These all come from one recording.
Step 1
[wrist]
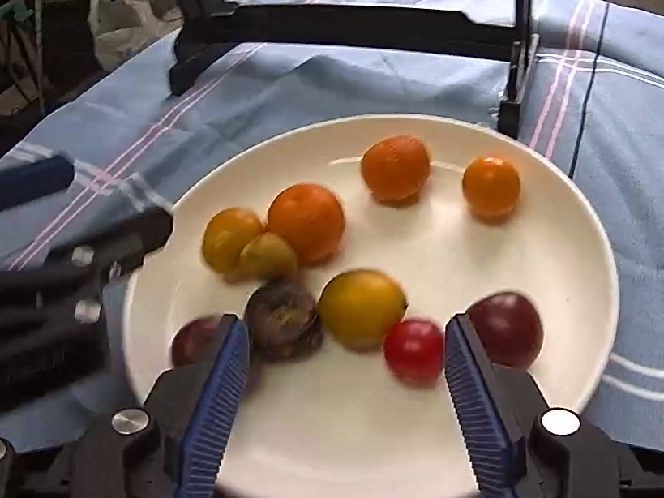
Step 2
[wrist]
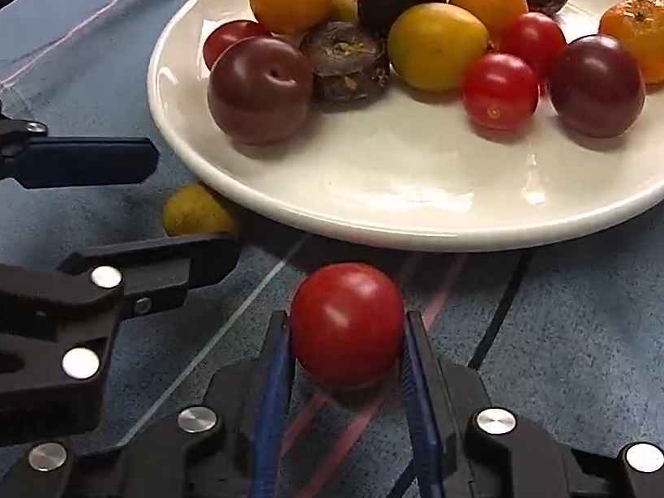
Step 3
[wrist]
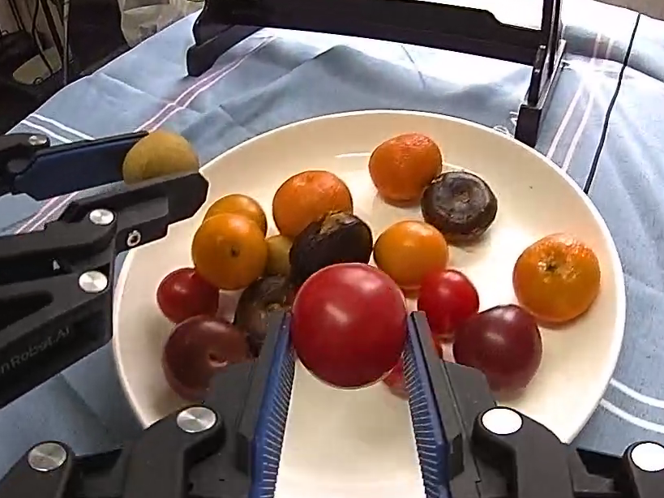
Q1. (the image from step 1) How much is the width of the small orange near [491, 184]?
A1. 34 mm

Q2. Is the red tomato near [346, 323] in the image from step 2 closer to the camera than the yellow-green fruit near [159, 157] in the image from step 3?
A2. yes

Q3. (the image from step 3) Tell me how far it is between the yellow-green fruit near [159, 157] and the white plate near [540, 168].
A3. 211 mm

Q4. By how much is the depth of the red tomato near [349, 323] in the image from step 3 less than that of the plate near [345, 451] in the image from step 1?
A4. 89 mm

